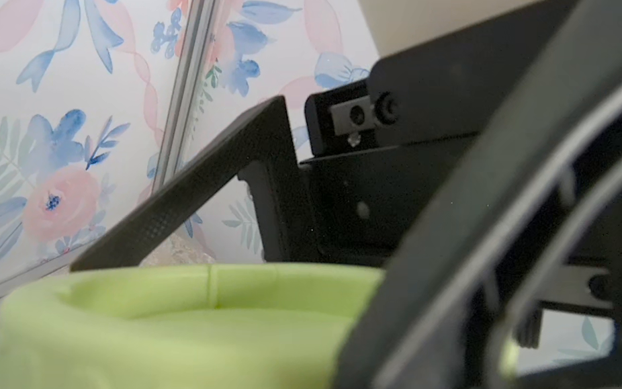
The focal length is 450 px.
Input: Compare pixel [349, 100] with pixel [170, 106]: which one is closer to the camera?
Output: pixel [349, 100]
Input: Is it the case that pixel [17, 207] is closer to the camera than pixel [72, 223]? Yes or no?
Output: Yes.
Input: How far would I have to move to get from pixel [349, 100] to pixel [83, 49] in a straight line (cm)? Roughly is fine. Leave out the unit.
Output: 56
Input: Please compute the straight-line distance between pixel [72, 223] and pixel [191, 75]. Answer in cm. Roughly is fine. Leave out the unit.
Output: 31
